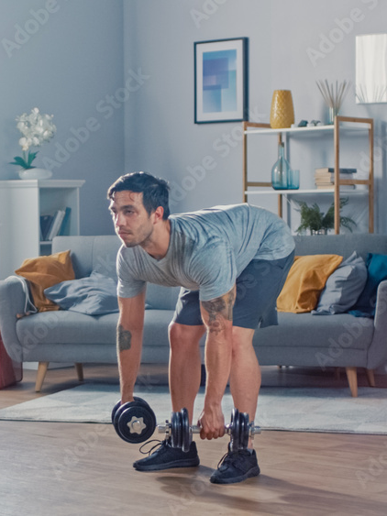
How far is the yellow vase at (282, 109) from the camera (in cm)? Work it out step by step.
Opposite edges: (282, 89), (282, 128)
Actual size ≈ 23.5 cm
Apparent size = 128 − 89 = 39 px
Focal length ≈ 950 px
Distance from the camera = focal length × actual size / apparent size = 950 × 23.5 / 39 = 572.4 cm
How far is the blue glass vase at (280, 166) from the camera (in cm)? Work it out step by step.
Opposite edges: (279, 143), (282, 189)
Actual size ≈ 27.4 cm
Apparent size = √((282 − 279)² + (189 − 143)²) = 46 px
Distance from the camera = focal length × actual size / apparent size = 950 × 27.4 / 46 = 565.9 cm
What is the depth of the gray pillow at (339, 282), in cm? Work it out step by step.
Opposite edges: (356, 251), (324, 315)
Actual size ≈ 35.3 cm
Apparent size = √((356 − 324)² + (315 − 251)²) = 72 px
Distance from the camera = focal length × actual size / apparent size = 950 × 35.3 / 72 = 465.8 cm
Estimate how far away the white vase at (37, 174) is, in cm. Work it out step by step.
Opposite edges: (17, 173), (52, 173)
Actual size ≈ 21.4 cm
Apparent size = 52 − 17 = 35 px
Distance from the camera = focal length × actual size / apparent size = 950 × 21.4 / 35 = 580.9 cm
